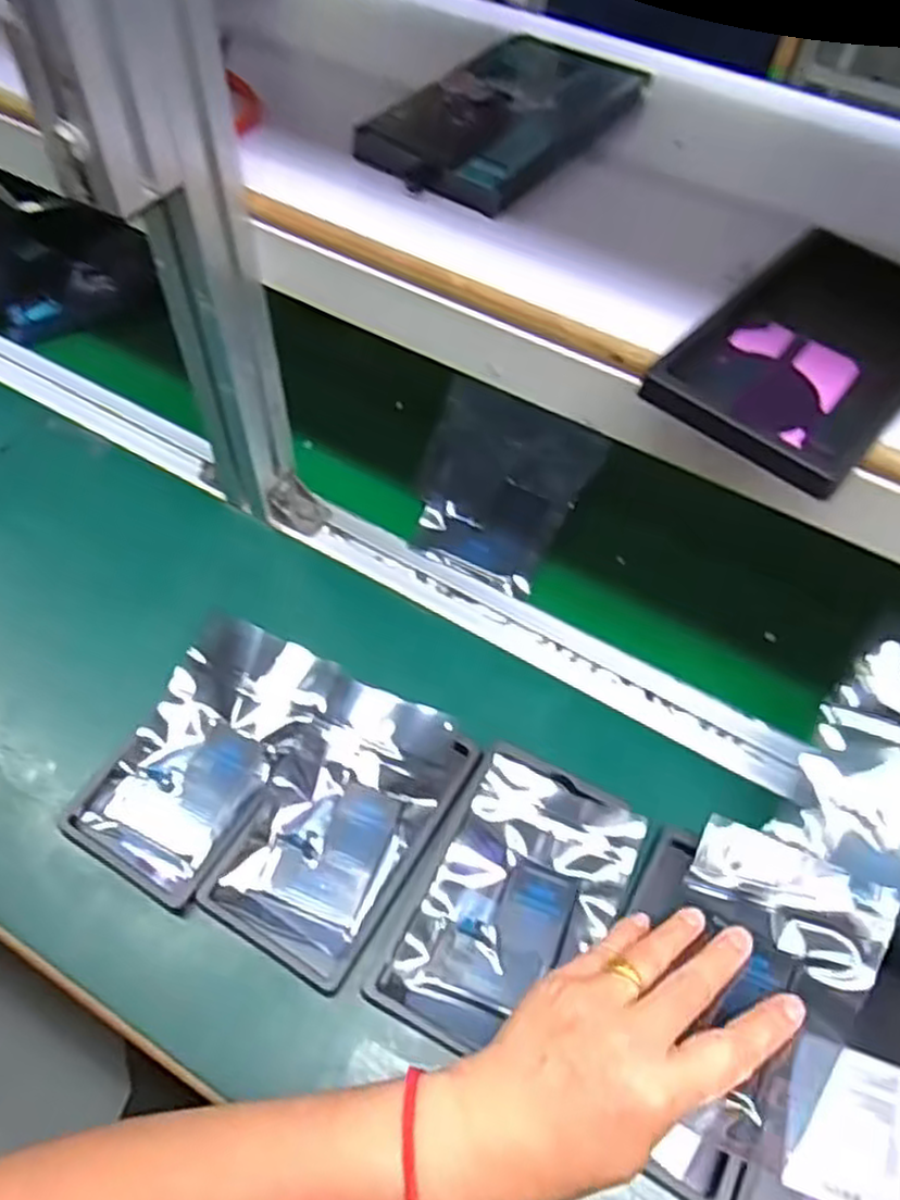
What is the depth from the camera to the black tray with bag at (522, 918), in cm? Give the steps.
Edges: (583, 784), (429, 1035)
Real span parallel to the image plane ≈ 16.1 cm
Span in pixels = √((583 − 429)² + (1035 − 784)²) = 294 px
Focal length ≈ 800 px
Depth = focal length × real span ÷ span in pixels = 800 × 16.1 ÷ 294 = 43.8 cm
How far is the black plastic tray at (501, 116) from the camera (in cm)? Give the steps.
Edges: (352, 152), (649, 77)
Real span parallel to the image plane ≈ 17.8 cm
Span in pixels = √((649 − 352)² + (152 − 77)²) = 306 px
Depth = focal length × real span ÷ span in pixels = 800 × 17.8 ÷ 306 = 46.5 cm
